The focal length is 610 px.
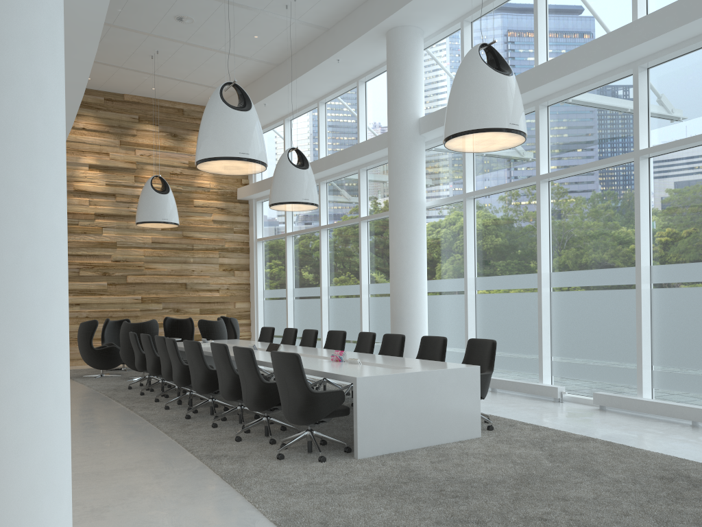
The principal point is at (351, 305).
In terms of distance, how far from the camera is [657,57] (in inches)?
281

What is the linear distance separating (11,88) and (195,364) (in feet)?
16.5

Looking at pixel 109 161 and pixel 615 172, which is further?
pixel 109 161

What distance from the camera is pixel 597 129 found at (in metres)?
8.09

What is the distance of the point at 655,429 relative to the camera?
6507 mm

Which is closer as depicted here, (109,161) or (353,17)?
(353,17)

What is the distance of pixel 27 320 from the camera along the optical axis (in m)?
2.73

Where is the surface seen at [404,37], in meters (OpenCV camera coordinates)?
(0.92, -4.60, 10.45)

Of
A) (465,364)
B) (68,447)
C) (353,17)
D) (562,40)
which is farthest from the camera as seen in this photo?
(353,17)

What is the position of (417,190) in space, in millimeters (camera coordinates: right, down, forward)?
(1154, -1987, 10493)

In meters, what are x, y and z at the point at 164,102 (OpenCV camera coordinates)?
(-4.79, -5.22, 15.64)

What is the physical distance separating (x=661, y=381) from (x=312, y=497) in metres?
5.04

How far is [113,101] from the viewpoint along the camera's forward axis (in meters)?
15.1

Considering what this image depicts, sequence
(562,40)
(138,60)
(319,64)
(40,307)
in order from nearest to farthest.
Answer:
(40,307)
(562,40)
(319,64)
(138,60)

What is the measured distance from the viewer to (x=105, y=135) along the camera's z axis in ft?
49.1

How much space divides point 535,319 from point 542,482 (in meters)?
4.79

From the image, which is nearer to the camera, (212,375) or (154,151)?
(212,375)

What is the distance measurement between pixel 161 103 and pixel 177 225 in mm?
4666

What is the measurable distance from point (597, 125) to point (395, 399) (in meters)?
4.99

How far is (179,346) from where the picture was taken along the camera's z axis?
9793 mm

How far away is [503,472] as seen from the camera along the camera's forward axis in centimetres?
491

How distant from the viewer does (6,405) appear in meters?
2.67

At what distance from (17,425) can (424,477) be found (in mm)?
3060
